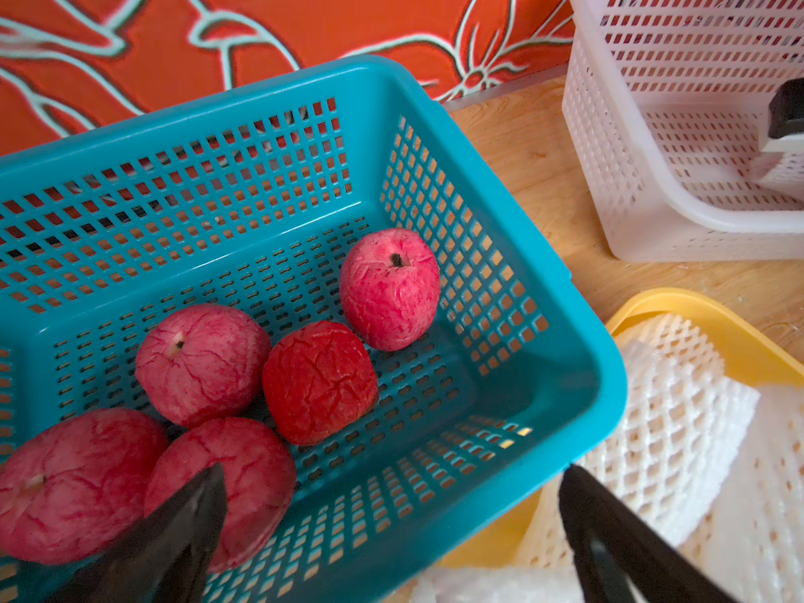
With respect to the gripper's fingertips, which is closer: the bare round red-pink apple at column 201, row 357 or the teal basket at column 217, row 199? Answer: the bare round red-pink apple
To land on the yellow tray at column 760, row 363, should the teal basket at column 217, row 199 move up or down on screen? Answer: down
To put the yellow tray at column 760, row 363 where the bare round red-pink apple is, should it go right or left in the photo? Answer: left
